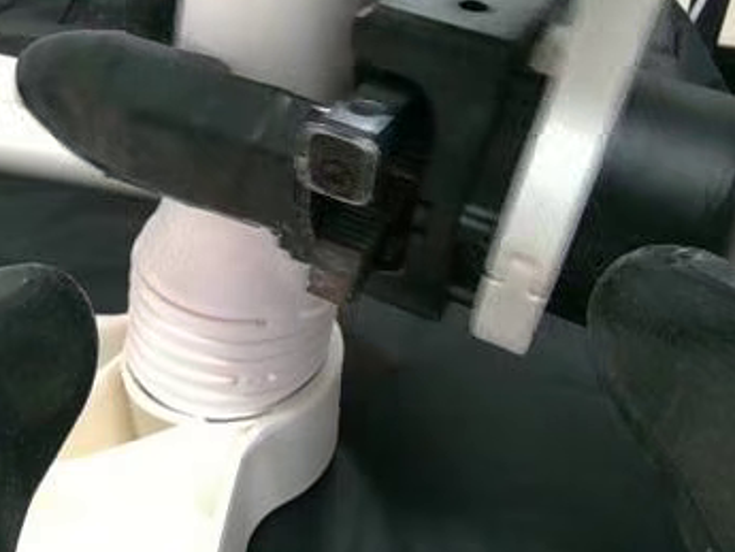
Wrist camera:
Along the camera's viewing axis, the spot at pixel (695, 214) is 5.8 inches out.
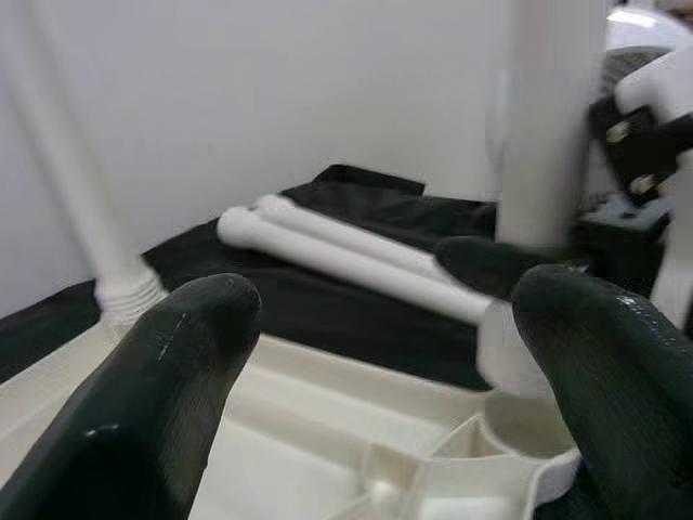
Along the camera's viewing axis, the spot at pixel (375, 250) is 15.9 inches out.
